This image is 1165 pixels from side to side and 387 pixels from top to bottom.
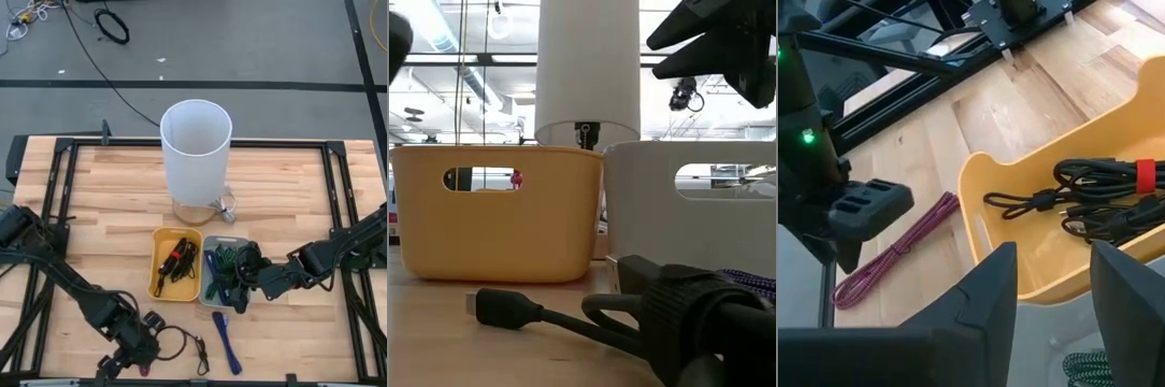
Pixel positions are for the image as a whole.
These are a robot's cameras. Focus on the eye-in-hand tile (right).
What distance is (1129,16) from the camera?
44.2cm

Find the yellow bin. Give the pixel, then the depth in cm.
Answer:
(969, 184), 28.5 cm

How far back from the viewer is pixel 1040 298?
19.3 cm

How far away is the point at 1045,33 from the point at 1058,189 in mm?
324

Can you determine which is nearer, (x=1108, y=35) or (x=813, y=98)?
(x=813, y=98)

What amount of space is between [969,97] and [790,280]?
68.97 inches

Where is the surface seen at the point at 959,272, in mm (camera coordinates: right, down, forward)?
(-9, 74, 330)

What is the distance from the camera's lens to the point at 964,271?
32.8 centimetres

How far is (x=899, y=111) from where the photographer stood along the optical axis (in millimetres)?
560

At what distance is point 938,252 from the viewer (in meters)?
0.359

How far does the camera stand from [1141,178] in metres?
0.247

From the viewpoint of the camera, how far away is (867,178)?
50.8 cm

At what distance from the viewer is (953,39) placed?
658 mm

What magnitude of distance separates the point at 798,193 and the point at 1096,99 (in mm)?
305

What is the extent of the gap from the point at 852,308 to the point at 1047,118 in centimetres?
29.4

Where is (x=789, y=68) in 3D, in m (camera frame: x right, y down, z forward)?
(-0.118, -0.083, 0.248)

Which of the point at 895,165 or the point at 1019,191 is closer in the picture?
the point at 1019,191

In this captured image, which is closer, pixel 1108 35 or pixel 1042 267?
pixel 1042 267
